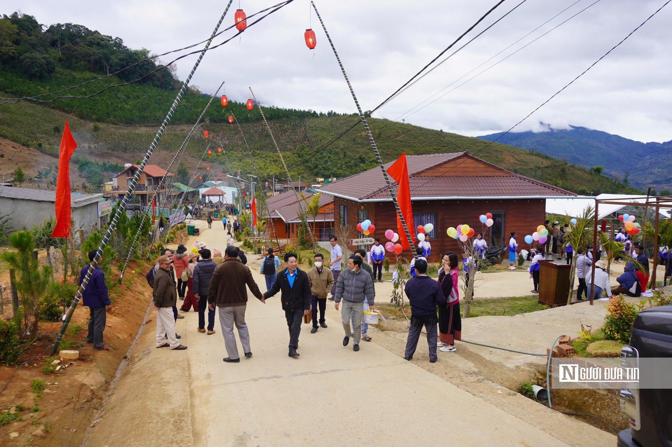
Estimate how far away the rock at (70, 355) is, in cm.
664.8
